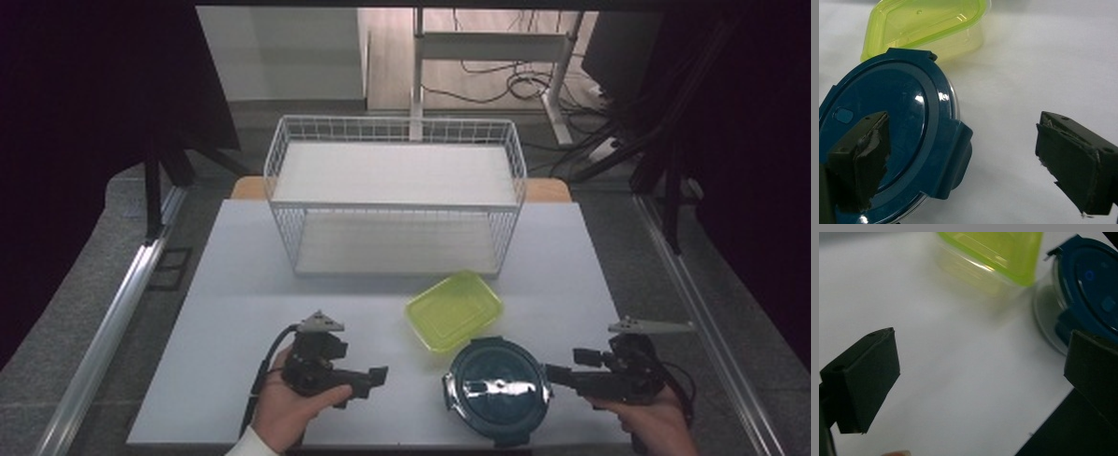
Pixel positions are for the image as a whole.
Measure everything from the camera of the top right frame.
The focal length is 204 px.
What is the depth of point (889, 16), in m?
0.26
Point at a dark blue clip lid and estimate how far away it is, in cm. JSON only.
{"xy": [906, 131], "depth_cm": 14.6}
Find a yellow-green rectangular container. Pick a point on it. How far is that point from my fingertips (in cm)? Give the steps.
Where the fingertips would meet: pixel (961, 123), depth ~ 11.2 cm
Yellow-green rectangular container: pixel (928, 25), depth ~ 22.0 cm
Ahead = object depth - fingertip depth = 22.0 - 11.2 = 10.8 cm
Right of the fingertips ~ -2.7 cm
Down from the fingertips ~ -10.0 cm
Total distance = sqrt(ahead**2 + right**2 + down**2) = sqrt(10.8**2 + (-2.7)**2 + (-10.0)**2) = 15.0 cm
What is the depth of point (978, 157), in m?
0.19
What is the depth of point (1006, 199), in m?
0.17
